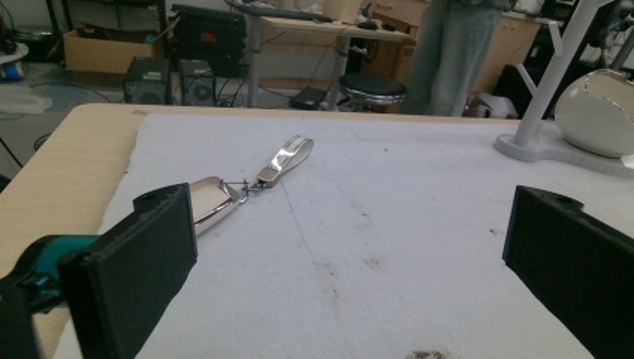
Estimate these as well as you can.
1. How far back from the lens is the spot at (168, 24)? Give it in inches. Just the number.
95.5
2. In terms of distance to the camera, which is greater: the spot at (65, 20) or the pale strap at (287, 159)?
spot at (65, 20)
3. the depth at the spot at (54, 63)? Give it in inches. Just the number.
93.6
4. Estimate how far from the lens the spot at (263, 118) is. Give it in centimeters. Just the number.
42.0
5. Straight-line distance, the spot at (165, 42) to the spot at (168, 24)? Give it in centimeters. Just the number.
16.7
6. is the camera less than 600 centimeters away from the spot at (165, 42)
yep
